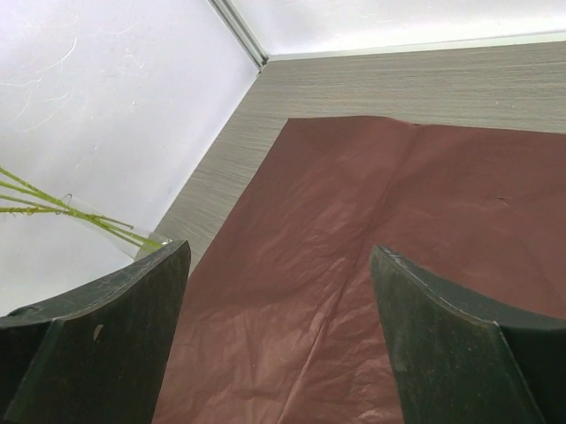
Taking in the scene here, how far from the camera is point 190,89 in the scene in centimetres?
77.8

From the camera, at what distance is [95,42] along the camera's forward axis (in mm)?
630

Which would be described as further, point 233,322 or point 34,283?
point 34,283

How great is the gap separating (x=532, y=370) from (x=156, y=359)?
10.4 centimetres

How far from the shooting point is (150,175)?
758 millimetres

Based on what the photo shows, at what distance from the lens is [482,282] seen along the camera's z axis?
35.4 cm

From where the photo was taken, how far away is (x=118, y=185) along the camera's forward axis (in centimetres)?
71.4

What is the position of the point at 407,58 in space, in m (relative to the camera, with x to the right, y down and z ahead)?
(0.209, -0.262, 0.588)

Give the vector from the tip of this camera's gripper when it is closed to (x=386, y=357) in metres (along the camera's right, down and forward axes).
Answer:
(0.110, 0.136, 0.216)

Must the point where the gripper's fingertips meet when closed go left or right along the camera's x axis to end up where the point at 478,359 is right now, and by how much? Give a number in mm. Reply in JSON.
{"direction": "right", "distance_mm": 41}

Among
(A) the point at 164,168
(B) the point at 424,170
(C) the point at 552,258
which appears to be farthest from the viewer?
(A) the point at 164,168

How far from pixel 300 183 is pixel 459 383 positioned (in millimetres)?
493

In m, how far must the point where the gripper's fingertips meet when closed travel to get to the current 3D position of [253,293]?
0.37

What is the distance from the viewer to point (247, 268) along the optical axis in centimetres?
53.2

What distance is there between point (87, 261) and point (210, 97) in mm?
453

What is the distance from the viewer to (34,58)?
1.887ft

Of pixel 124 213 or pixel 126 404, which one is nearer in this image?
pixel 126 404

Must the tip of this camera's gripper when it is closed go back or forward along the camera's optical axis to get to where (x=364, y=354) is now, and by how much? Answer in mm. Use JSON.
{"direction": "forward", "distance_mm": 230}

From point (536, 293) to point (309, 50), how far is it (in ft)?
2.16

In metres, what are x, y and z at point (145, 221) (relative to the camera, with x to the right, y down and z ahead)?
(-0.311, 0.021, 0.773)

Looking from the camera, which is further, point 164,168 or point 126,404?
point 164,168

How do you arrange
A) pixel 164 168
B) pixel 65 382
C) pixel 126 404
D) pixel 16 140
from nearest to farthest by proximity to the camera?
1. pixel 65 382
2. pixel 126 404
3. pixel 16 140
4. pixel 164 168

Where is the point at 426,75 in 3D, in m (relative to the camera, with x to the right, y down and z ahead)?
(0.225, -0.217, 0.546)

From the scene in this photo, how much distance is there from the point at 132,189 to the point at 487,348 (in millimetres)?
766

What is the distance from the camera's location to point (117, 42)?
655 mm

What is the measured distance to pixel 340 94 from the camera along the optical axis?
63.1 cm

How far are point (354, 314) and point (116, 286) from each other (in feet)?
1.16
